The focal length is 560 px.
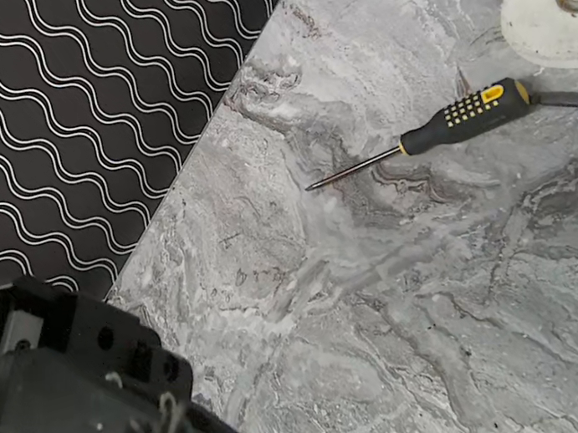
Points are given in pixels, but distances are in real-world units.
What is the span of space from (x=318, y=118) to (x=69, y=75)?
288mm

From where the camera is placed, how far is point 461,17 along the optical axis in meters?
0.528

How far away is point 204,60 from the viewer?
0.727m

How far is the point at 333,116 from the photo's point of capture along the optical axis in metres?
0.569

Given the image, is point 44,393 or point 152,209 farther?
point 152,209

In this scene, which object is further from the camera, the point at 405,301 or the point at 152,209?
the point at 152,209

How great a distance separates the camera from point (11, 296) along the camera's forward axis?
0.516 ft

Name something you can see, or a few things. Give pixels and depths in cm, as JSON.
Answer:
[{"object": "yellow-black screwdriver", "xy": [454, 117], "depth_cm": 46.2}]

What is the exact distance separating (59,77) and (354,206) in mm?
355

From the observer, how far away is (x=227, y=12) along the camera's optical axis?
0.732 meters

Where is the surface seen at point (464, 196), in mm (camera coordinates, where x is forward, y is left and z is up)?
(460, -123, 18)

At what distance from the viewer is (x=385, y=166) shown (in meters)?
0.512

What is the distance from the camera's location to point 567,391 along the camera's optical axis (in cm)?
38.1

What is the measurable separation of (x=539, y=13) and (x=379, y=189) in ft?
0.572

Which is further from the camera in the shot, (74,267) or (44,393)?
(74,267)

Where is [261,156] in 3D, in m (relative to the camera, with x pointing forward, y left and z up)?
(0.606, 0.034, 0.062)

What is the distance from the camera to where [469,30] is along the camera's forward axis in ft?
1.695

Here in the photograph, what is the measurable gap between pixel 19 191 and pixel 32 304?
19.88 inches
